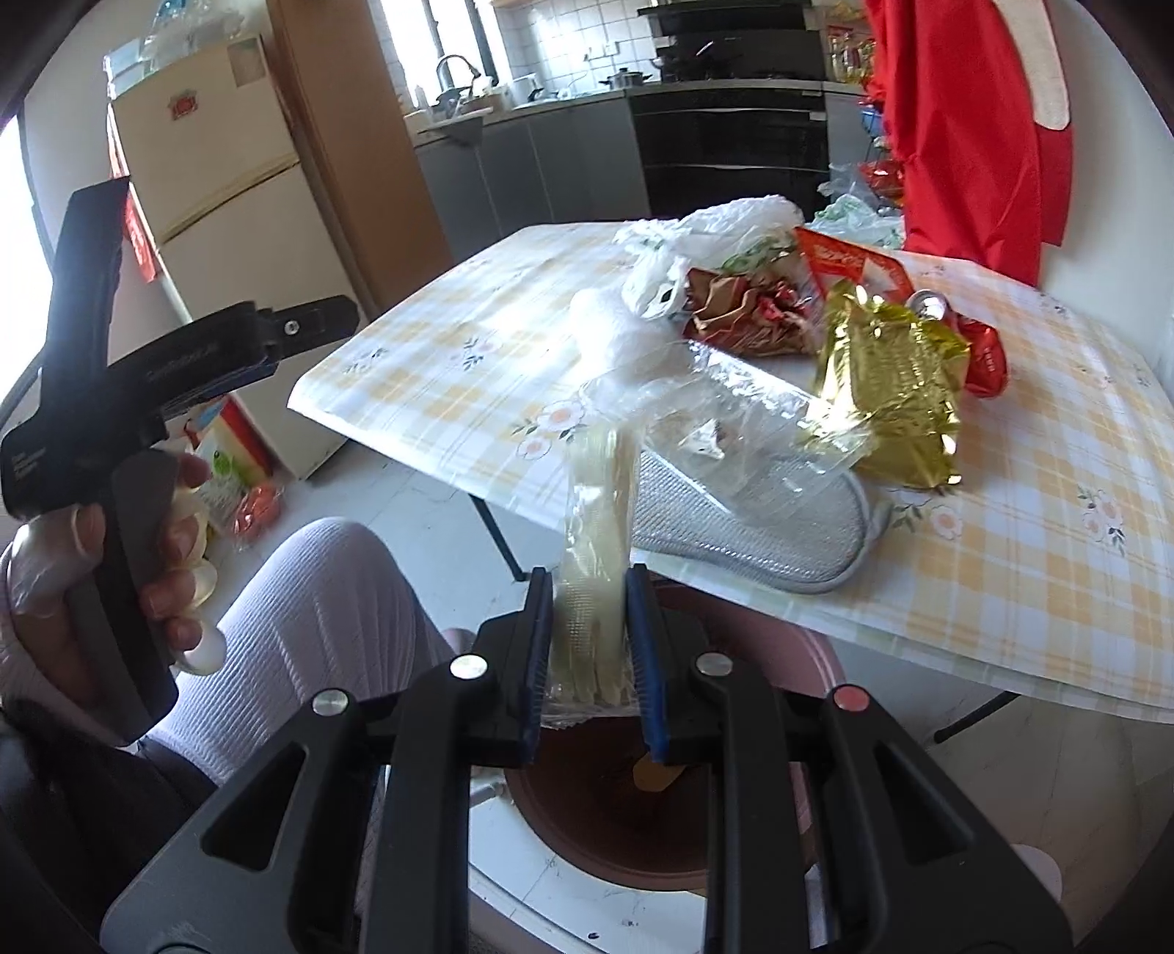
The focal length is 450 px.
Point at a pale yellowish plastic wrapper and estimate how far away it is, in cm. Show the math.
Location: (593, 514)
Edges: (559, 565), (627, 567)
Apparent span = sqrt((627 - 559)**2 + (567 - 565)**2) = 68 px
Real span ~ 2.0 cm
Depth = focal length * real span / apparent span = 450 * 2.0 / 68 = 13.2 cm
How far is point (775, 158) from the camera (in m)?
1.505
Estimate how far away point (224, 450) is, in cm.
112.6
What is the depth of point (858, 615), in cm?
20.1
